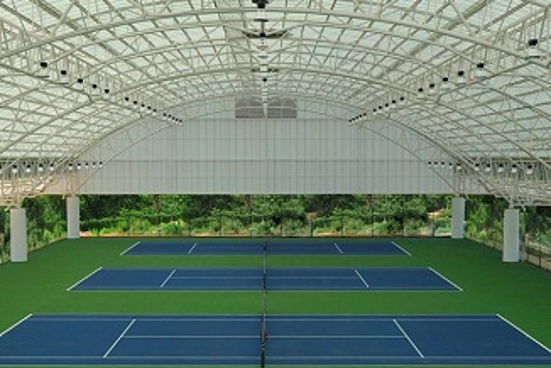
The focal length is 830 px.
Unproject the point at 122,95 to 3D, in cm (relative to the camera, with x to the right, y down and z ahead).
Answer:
(-823, -477, 4469)

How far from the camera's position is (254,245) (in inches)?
2382

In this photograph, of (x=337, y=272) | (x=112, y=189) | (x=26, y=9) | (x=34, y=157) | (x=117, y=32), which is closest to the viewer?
(x=26, y=9)

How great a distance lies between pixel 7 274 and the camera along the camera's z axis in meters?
45.4

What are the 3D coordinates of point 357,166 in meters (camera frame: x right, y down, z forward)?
(6.28, -1.36, 63.82)

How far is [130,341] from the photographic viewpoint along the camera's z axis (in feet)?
95.8

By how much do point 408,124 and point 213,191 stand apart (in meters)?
15.5

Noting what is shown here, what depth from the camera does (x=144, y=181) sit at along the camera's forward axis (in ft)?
210

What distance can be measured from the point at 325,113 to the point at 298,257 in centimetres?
1441

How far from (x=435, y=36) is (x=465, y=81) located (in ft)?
7.64

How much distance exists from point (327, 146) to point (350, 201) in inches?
209

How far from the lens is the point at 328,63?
47295 millimetres

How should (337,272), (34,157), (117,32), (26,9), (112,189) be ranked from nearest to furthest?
(26,9)
(117,32)
(337,272)
(34,157)
(112,189)

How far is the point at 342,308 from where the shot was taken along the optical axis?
1395 inches

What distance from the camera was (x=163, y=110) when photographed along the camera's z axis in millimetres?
55763

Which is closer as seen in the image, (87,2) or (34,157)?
(87,2)

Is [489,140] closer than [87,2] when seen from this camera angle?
No

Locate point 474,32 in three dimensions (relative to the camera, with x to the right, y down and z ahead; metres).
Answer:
(7.71, -5.87, 32.45)

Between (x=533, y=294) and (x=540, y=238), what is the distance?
10.2 meters

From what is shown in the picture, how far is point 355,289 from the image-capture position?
40.4 metres

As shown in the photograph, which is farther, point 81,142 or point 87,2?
point 81,142

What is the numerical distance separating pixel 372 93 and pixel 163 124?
17484 millimetres

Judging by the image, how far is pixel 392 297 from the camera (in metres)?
38.0
